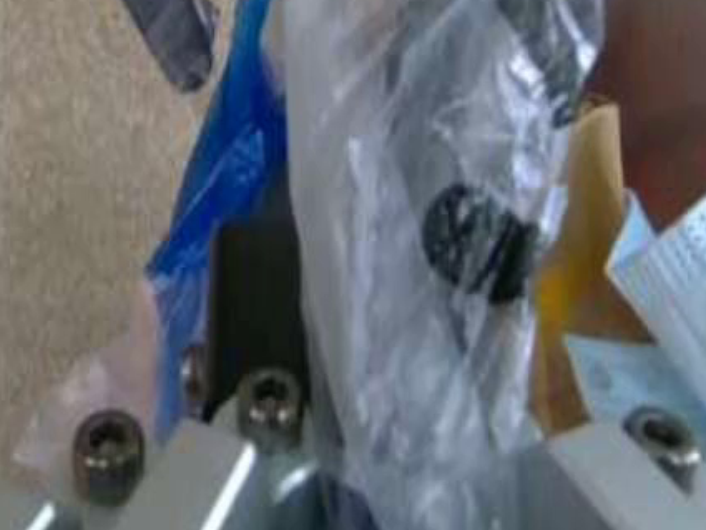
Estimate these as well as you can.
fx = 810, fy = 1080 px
how far away is pixel (112, 63) from pixel (364, 397)
I need it in m. Digits only.
Answer:
0.435
how far away is pixel (102, 487) from pixel (49, 53)
I need it in m. Digits only.
Answer:
0.423
how far away is pixel (148, 135) from pixel (382, 480)
I need it in m. Digits only.
Answer:
0.422
i need the depth for pixel (49, 53)
I need it in m. Digits only.
Answer:
0.467
Which is nearer in depth, pixel (112, 63) or pixel (353, 376)?
Answer:
pixel (353, 376)
Estimate the camera's range to pixel (364, 397). I need it in m. Digits only.
Answer:
0.093
Depth reading at pixel (102, 487)? I need it in m. Digits only.
Answer:
0.090
